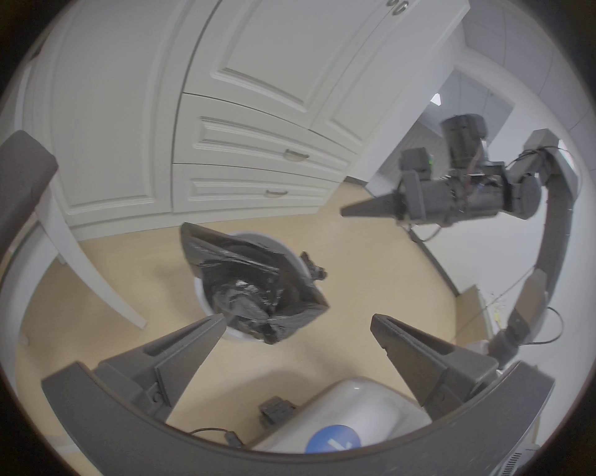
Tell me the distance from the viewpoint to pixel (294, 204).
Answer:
81.9 cm
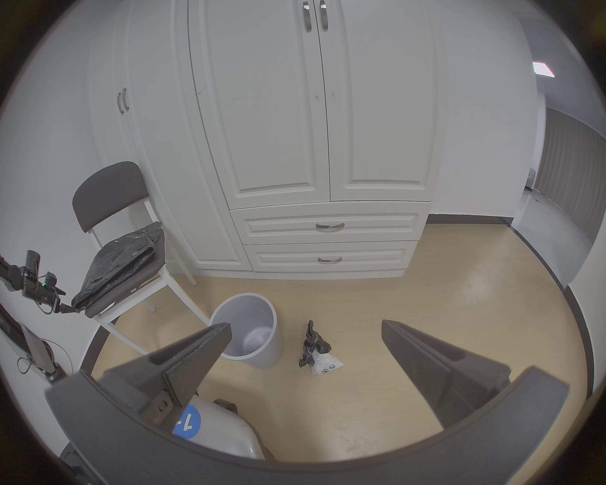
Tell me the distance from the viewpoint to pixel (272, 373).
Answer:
51.7 cm
